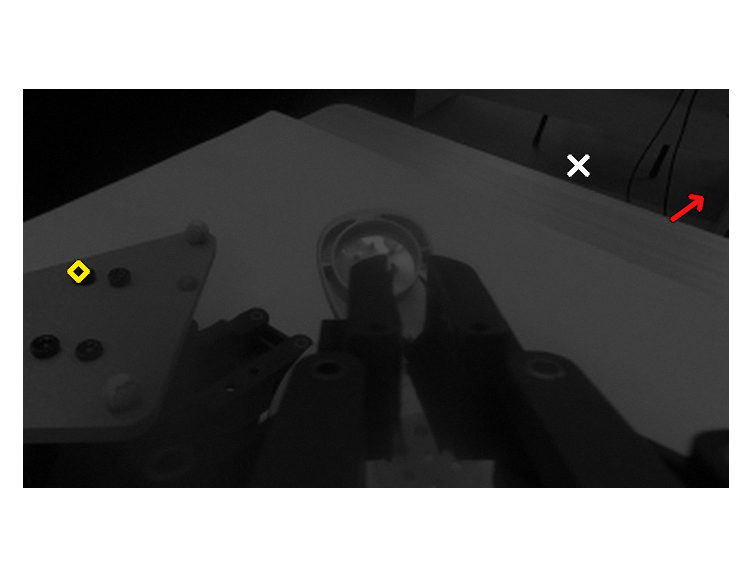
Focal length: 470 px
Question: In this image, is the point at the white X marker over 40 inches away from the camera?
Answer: Yep.

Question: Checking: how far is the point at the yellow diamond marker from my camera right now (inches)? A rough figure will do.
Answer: Around 4 inches.

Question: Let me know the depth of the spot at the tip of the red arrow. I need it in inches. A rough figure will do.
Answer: Around 57 inches.

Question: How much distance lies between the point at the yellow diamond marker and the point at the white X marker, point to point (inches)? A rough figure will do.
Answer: Around 67 inches.

